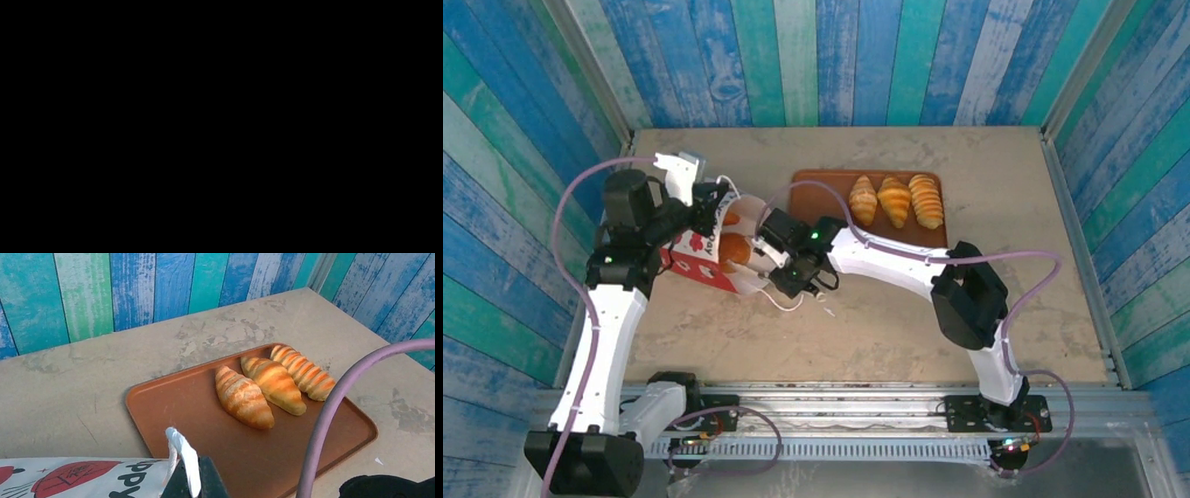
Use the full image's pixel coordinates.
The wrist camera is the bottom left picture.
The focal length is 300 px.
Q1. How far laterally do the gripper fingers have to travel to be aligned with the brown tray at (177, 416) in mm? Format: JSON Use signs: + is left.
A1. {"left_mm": 28}

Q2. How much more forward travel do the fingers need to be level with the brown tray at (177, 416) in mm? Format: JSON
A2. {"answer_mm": 328}

